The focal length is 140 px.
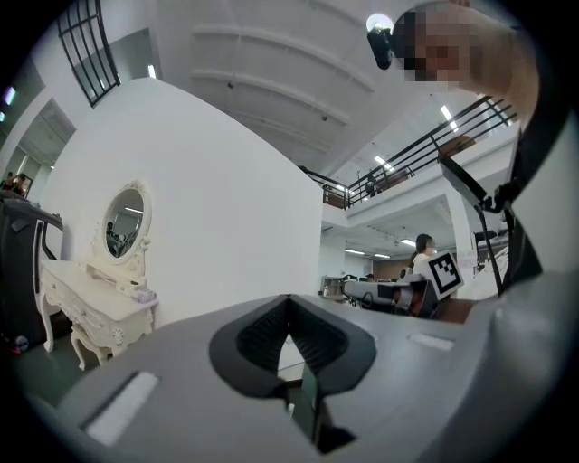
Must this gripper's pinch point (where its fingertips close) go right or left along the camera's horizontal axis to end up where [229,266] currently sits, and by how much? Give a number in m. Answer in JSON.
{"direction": "left", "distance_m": 0.439}

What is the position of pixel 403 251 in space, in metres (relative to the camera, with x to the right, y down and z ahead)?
(5.820, 1.061, 5.615)

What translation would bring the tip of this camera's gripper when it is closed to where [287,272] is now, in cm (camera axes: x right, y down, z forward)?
(-1.3, 28.9, 97.7)

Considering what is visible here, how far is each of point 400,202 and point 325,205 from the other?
1.640m

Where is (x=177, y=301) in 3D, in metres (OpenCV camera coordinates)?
(-0.788, 0.509, 0.759)

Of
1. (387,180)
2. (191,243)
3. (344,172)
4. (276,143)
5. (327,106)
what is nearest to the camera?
(191,243)

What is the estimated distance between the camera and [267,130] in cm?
462.3

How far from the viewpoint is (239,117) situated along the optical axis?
4.073m

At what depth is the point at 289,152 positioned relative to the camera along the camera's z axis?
217.39 inches

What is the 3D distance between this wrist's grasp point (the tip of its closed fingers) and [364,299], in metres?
0.136

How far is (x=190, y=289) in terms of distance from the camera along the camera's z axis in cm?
81.3

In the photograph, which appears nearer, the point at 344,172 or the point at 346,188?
the point at 346,188

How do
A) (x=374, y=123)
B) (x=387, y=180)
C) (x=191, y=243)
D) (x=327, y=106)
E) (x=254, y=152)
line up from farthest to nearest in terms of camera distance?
(x=327, y=106) → (x=374, y=123) → (x=387, y=180) → (x=254, y=152) → (x=191, y=243)

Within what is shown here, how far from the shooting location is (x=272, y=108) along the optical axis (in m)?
3.758

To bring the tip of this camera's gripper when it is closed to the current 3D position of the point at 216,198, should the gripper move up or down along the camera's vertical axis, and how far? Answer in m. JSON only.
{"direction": "up", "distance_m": 0.314}

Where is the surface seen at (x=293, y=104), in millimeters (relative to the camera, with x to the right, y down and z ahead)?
(191, -4188, 3567)

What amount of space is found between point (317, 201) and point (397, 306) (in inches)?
50.47

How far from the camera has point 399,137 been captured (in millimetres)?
3524

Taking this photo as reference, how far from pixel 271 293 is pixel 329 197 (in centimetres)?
320.8

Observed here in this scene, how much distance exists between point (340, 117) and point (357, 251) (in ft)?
17.390

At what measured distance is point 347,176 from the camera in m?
6.049

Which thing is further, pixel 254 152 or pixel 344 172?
pixel 344 172

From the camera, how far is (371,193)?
3.197 metres

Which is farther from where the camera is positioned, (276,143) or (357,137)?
(276,143)

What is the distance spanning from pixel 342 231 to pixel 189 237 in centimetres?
434.0

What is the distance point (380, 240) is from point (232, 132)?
5194 mm

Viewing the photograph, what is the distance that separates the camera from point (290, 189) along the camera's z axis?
4.169 feet
